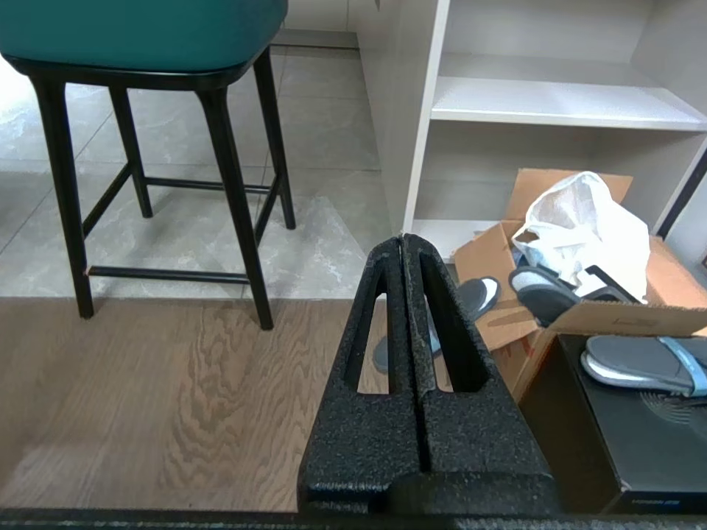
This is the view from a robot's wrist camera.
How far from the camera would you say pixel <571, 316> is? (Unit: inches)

about 28 inches

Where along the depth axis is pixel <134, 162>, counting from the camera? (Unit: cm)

about 118 centimeters

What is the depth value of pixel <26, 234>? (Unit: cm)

about 124 centimeters

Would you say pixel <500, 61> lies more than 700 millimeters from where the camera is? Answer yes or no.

yes

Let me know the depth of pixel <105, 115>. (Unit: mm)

about 1772 millimeters

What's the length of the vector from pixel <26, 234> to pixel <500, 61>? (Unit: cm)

about 125 centimeters

